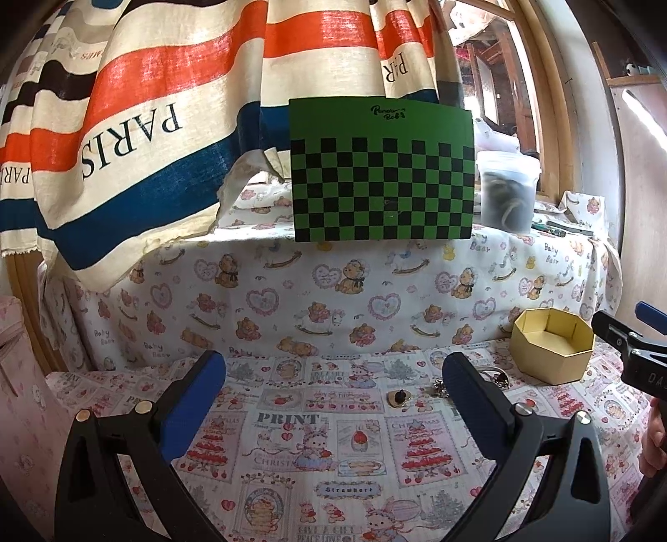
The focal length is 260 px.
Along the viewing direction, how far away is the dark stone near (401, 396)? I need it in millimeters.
217 millimeters.
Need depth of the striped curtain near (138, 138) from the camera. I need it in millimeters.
166 millimeters.
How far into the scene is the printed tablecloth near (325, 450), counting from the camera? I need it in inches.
6.5 inches.
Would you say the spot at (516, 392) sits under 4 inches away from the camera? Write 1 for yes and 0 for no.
0
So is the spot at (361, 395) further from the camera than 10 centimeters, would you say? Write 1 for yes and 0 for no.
1
